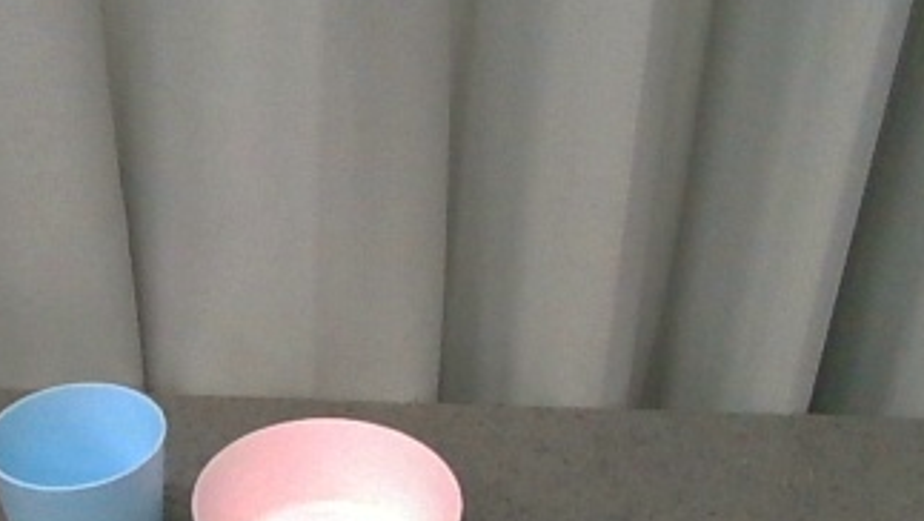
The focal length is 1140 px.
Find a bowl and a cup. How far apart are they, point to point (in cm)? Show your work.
Bowl: pixel (316, 510), depth ≈ 56.2 cm
Cup: pixel (72, 453), depth ≈ 52.8 cm
Difference across the image ≈ 11.7 cm
Depth difference = 56.2 − 52.8 = 3.4 cm
Total distance = √(difference across the image² + depth difference²) = √(11.7² + 3.4²) = 12.2 cm
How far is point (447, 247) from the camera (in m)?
0.639
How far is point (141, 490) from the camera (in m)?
0.478
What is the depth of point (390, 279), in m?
0.625
